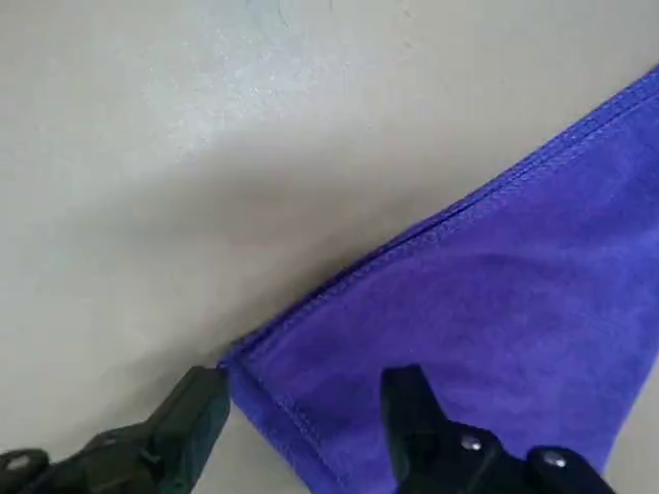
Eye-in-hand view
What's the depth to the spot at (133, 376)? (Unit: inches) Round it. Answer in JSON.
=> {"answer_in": 7}
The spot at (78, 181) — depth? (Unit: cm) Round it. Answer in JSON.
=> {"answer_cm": 15}
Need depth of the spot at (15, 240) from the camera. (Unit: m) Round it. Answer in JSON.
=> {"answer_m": 0.15}
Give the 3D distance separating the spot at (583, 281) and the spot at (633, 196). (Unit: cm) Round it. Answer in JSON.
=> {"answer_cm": 4}
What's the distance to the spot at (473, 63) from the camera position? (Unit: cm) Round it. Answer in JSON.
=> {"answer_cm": 16}
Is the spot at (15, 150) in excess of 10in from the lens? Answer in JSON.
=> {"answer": false}
